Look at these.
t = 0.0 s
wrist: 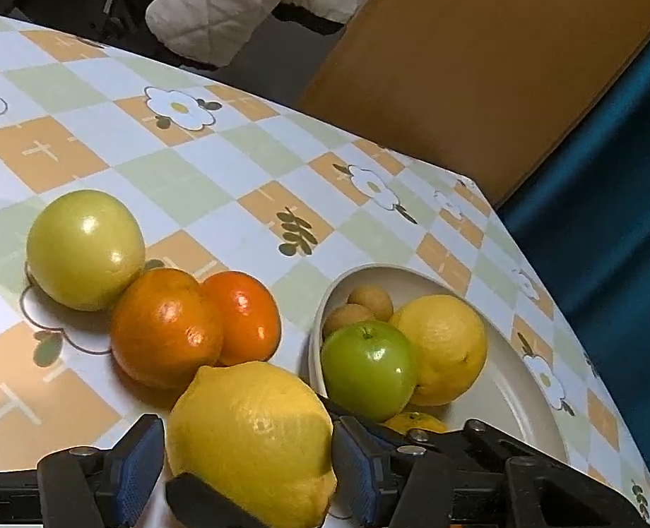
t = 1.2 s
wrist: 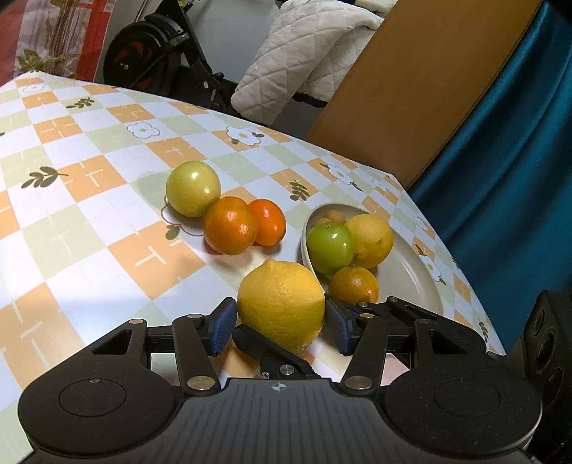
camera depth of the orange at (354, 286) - 20.5 cm
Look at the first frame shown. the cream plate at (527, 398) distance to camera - 33.6 cm
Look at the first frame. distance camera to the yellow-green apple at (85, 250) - 17.9 cm
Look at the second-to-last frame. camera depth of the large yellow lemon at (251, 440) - 14.1 cm
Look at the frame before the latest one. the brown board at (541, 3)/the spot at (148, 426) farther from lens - the brown board at (541, 3)
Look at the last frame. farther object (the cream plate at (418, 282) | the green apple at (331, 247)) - the cream plate
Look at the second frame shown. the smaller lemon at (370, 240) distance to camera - 24.6 cm
